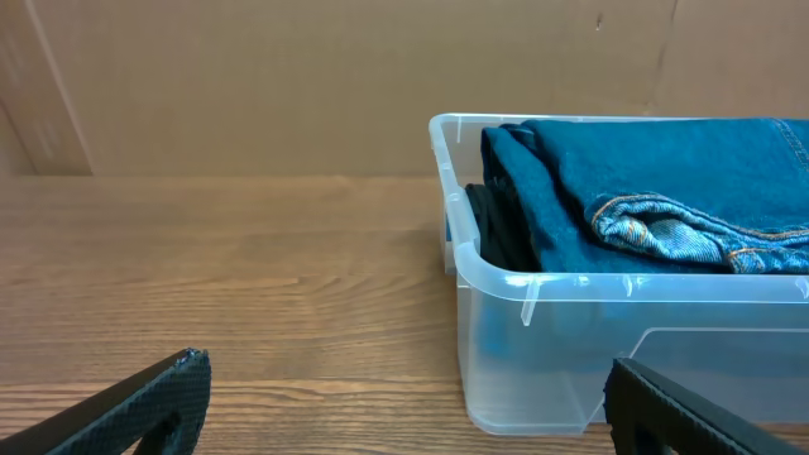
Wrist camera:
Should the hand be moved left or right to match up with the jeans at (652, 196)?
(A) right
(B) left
(A)
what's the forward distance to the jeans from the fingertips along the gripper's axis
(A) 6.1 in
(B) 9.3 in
(A)
